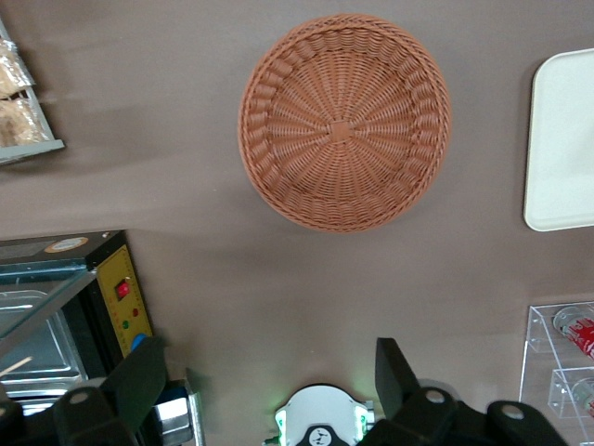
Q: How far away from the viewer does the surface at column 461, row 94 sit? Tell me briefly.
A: Roughly 52.8 cm.
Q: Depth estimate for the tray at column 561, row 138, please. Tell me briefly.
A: The tray at column 561, row 138 sits about 54.3 cm away.
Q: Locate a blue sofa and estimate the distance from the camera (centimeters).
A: I can't answer that: there isn't a blue sofa in the photo.
